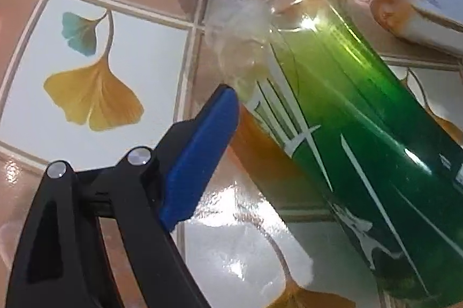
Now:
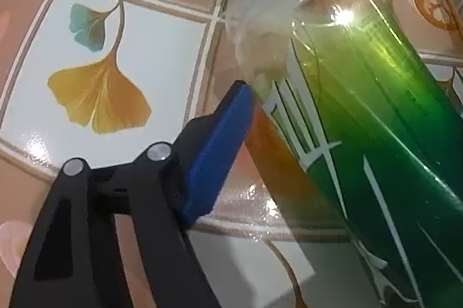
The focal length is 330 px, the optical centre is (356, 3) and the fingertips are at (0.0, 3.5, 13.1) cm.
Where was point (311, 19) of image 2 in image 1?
[284, 26]
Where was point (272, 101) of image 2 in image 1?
[255, 99]
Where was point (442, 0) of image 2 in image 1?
[396, 9]
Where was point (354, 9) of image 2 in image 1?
[320, 16]
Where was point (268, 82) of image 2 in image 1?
[250, 82]
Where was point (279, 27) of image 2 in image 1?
[256, 34]
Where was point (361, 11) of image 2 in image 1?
[326, 18]
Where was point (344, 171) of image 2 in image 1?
[325, 150]
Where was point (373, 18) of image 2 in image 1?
[337, 24]
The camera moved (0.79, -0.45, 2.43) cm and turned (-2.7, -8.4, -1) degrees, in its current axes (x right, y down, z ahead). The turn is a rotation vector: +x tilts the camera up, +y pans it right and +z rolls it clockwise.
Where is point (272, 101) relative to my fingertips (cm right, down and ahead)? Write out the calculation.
In image 1: (255, 99)
Lens distortion: small
With the camera's turn undone = (255, 99) rotated by (2.7, 8.4, 1) degrees = (305, 78)
Shift in x = 305 - 272 = 33 px
Pixels from centre = 305 - 356 = -51 px
Depth = (focal length * move right - pixels from centre * move ahead) / shift = (330 * 0.79 - (-51) * 2.43) / 33 = (260.7 - (-123.93)) / 33 = 384.63 / 33 = 11.7 cm
Right of the camera: about -3.2 cm
Down from the camera: about 3.7 cm
Offset = (right, down, depth) - fingertips = (-3.2, 3.7, 11.7) - (0.0, 3.5, 13.1) = (-3.2, 0.2, -1.4) cm
Between the fingers? maybe
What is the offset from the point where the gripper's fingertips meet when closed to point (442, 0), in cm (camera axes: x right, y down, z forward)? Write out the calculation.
In image 1: (396, 9)
Lens distortion: small
With the camera's turn undone = (396, 9) rotated by (2.7, 8.4, 1) degrees = (446, -5)
Shift in y = -5 - 0 = -5 px, too small to triangulate
Depth: about 23.7 cm
Right of the camera: about 6.4 cm
Down from the camera: about -0.3 cm
Offset = (right, down, depth) - fingertips = (6.4, -0.3, 23.7) - (0.0, 3.5, 13.1) = (6.4, -3.8, 10.6) cm
Between the fingers? no
